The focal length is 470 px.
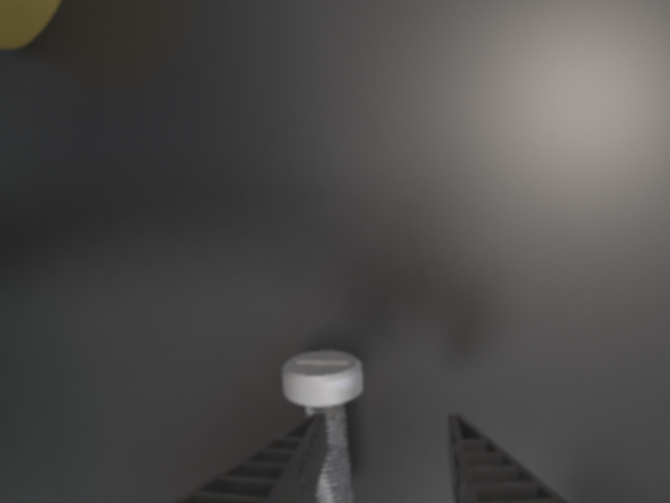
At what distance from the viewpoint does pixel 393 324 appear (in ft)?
0.59

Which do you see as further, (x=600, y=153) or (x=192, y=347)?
(x=192, y=347)

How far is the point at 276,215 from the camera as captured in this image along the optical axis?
18.5 centimetres

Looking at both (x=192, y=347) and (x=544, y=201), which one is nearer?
(x=544, y=201)

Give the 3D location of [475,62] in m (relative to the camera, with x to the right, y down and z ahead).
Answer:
(0.049, -0.073, 0.161)

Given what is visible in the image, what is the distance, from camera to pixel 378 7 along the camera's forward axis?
6.54 inches

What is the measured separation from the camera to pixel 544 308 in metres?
0.17

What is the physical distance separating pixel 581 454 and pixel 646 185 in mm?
119

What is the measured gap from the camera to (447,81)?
0.538 feet

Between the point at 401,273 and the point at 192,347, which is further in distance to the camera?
the point at 192,347

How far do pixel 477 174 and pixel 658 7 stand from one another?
0.354ft

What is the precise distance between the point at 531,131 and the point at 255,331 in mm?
136

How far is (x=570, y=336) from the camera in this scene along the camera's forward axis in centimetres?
16.4

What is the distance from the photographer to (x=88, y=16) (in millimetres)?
196

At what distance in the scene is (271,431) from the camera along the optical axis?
7.82 inches

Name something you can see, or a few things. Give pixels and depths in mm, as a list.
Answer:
- bolt (326, 387): 158 mm

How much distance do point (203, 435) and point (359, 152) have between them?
148 mm

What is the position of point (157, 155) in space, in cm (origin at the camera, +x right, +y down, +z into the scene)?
(-7.9, -4.3, 19.4)
